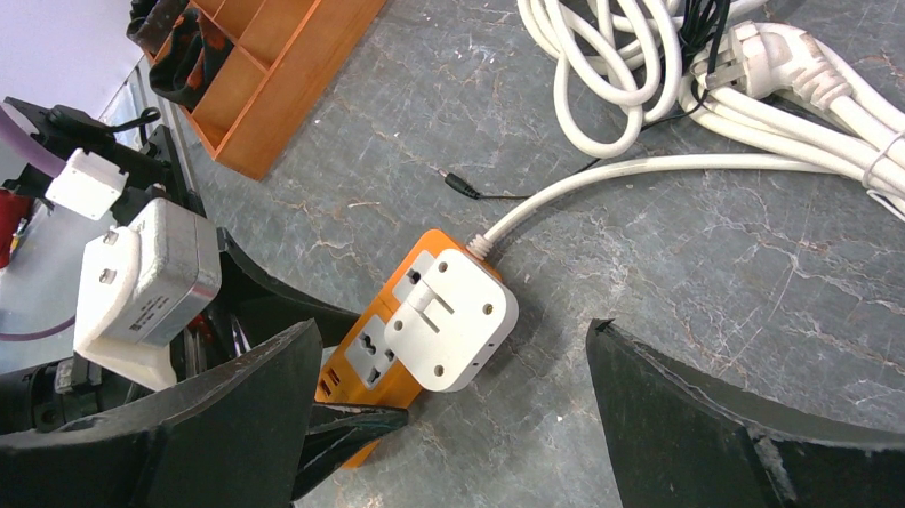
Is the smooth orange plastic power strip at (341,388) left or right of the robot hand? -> left
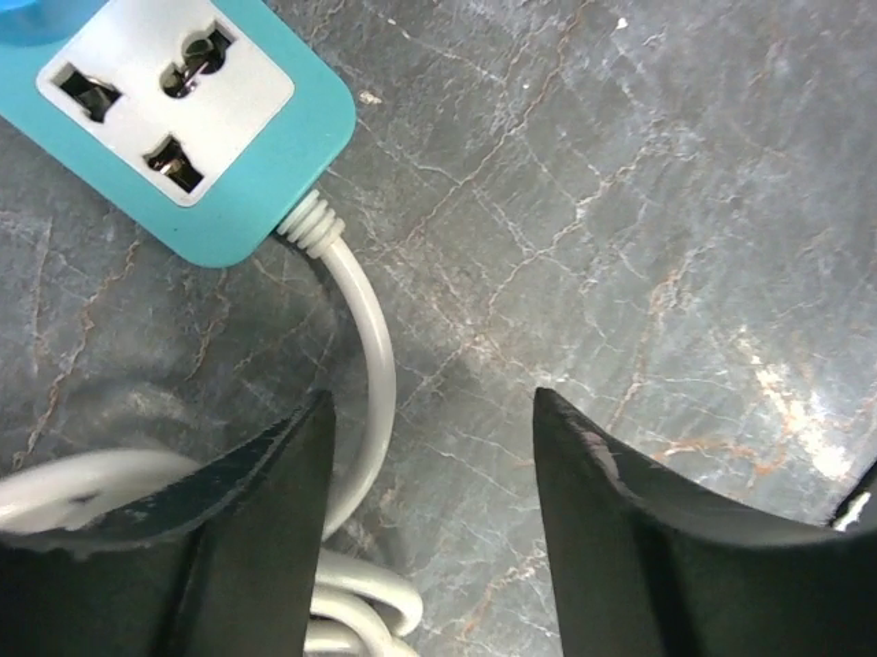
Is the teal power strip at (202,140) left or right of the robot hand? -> left
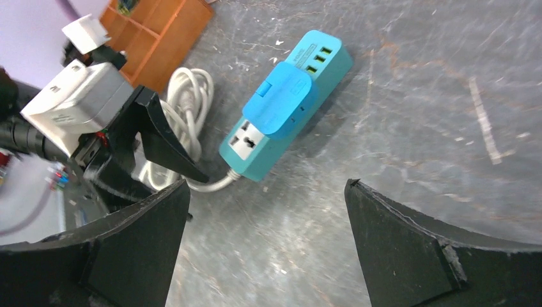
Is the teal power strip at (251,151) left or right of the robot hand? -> left
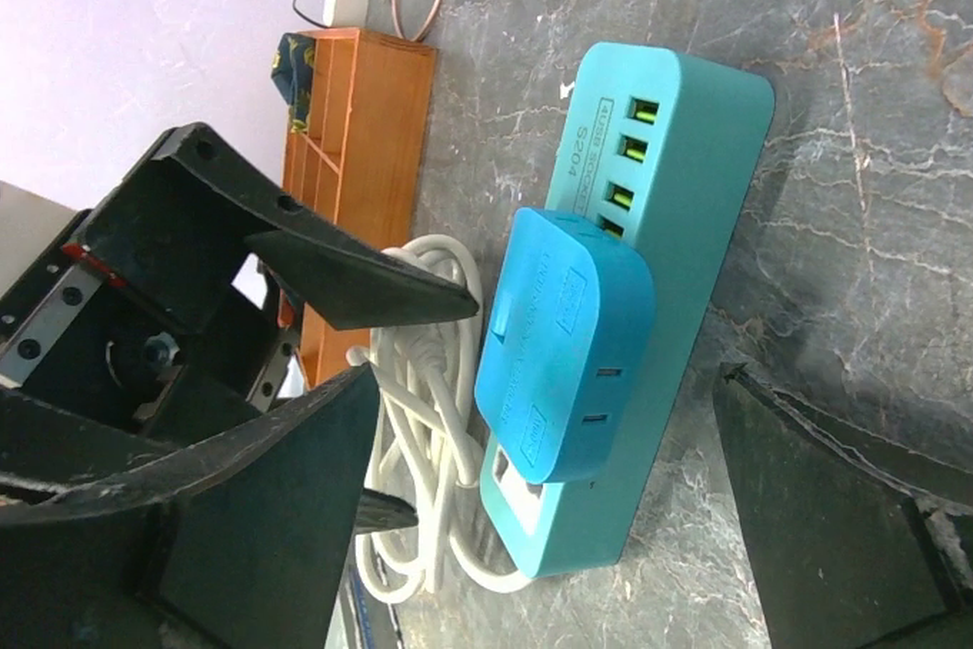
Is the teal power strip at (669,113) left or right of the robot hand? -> right
